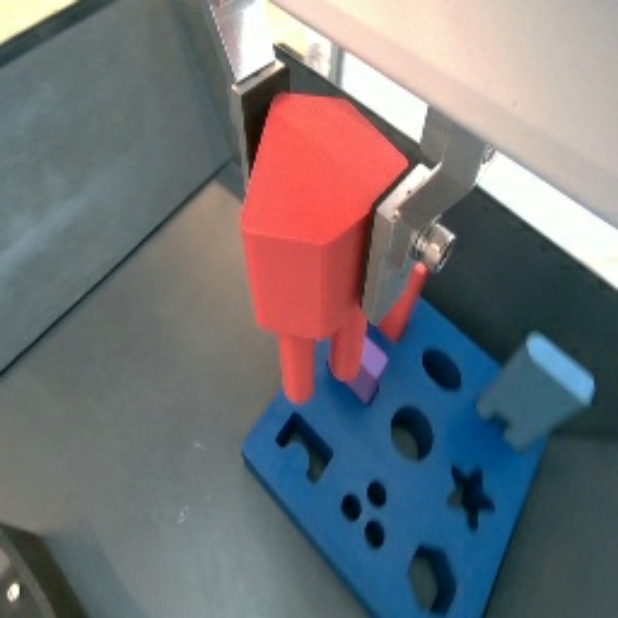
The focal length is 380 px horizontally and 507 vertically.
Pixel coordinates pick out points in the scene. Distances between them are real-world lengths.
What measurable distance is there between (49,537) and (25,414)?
111 millimetres

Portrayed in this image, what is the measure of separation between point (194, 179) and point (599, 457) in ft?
1.813

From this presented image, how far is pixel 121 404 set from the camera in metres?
0.425

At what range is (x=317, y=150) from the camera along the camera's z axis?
0.400ft

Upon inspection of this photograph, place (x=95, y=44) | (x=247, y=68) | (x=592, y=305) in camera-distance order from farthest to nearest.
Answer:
1. (x=95, y=44)
2. (x=592, y=305)
3. (x=247, y=68)

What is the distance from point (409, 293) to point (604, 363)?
7.67 inches

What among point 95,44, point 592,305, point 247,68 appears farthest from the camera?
point 95,44

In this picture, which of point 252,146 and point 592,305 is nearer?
point 252,146

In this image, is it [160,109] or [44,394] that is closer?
[44,394]

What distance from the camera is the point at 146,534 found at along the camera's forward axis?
37.4 cm

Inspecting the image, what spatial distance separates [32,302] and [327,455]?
37.0 centimetres

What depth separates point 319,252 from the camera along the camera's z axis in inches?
4.27

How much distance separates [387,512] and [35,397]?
396 mm

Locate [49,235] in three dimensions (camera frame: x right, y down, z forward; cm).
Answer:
(-30.6, -6.7, 45.2)

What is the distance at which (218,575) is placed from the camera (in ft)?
1.187

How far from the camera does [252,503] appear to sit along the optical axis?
1.277ft

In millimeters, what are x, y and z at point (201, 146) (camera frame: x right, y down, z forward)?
(-149, -181, 557)

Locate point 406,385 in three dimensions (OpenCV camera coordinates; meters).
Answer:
(0.109, 0.060, 0.393)

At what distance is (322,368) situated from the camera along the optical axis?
0.396 m

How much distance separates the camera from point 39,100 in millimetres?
443

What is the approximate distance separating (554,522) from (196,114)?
1.895 ft

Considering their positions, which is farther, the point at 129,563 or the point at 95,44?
the point at 95,44

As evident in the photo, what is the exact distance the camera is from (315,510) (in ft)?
1.122
